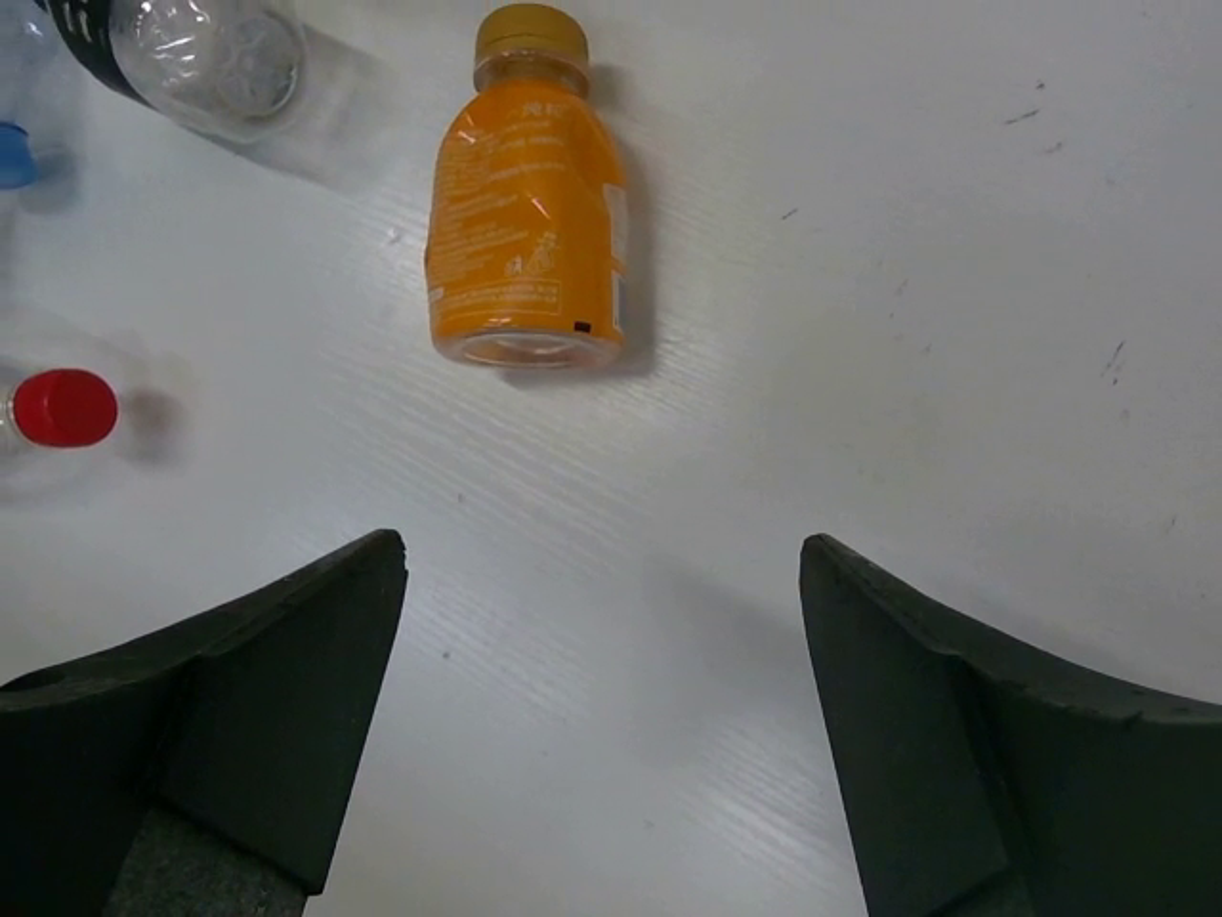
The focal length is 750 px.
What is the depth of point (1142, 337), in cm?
23.8
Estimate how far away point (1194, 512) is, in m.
0.235
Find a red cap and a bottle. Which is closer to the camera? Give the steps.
Red cap: at (65, 409), depth ≈ 28.9 cm
Bottle: at (527, 234), depth ≈ 22.8 cm
Comparison: 22.8 < 28.9
Answer: bottle
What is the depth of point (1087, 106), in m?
0.241
